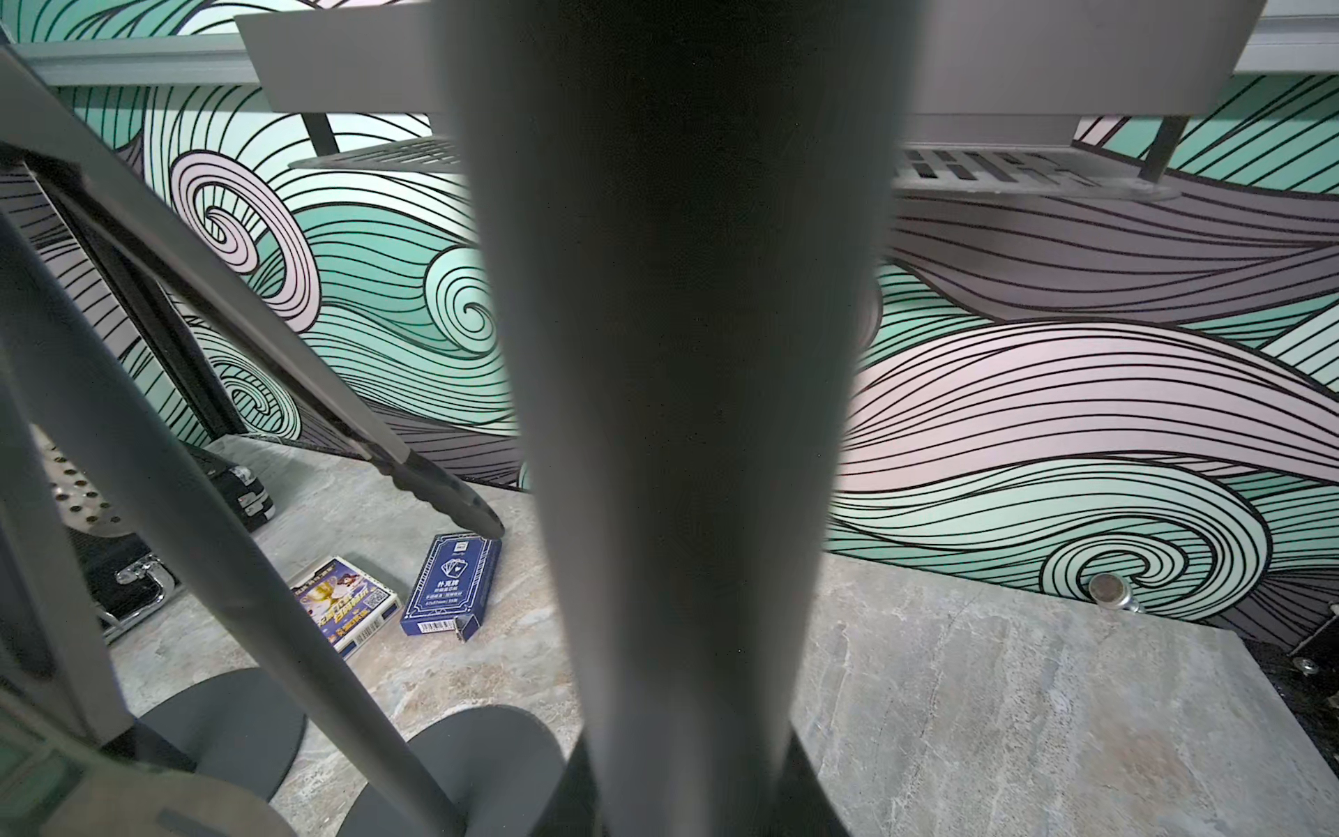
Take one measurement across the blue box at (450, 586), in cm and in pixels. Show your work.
Physical span ≈ 6.5 cm
Edges: (418, 578), (488, 596)
Span in pixels = √((488 - 418)² + (596 - 578)²) = 72 px
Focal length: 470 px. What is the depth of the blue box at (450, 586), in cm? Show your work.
Depth = focal length × physical span / span in pixels = 470 × 6.5 / 72 = 42.4 cm
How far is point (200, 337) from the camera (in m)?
0.599
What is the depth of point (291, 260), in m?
0.504
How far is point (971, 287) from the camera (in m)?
0.336
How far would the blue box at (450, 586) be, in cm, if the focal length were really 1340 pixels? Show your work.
Depth = focal length × physical span / span in pixels = 1340 × 6.5 / 72 = 121.0 cm
